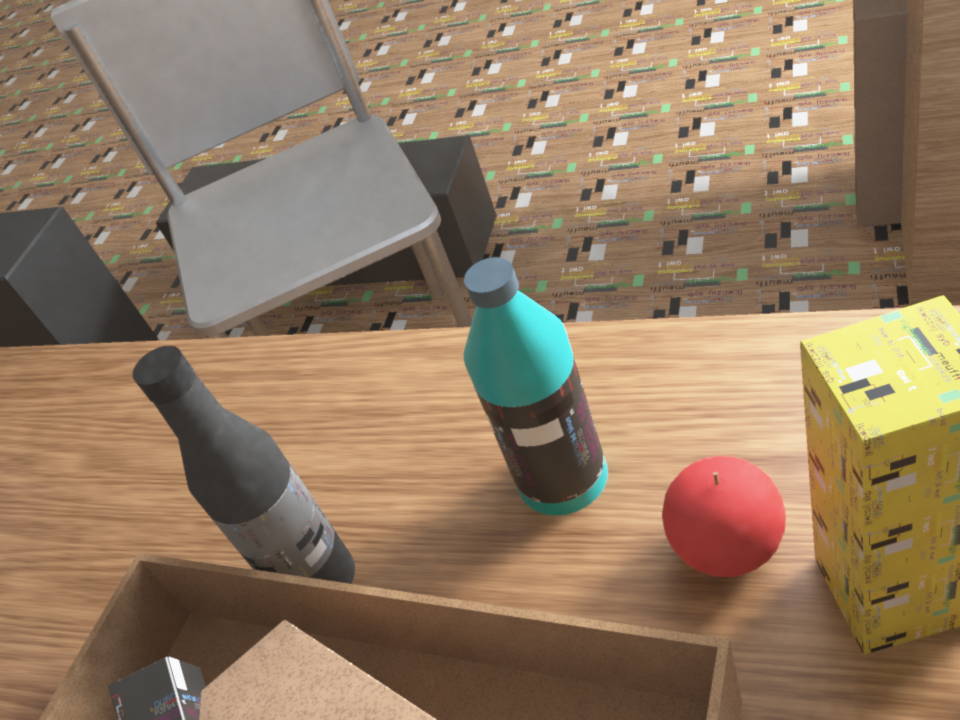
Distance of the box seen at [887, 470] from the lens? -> Around 44cm.
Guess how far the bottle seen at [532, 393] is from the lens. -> Its depth is about 59cm.
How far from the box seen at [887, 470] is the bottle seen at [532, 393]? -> Roughly 22cm.
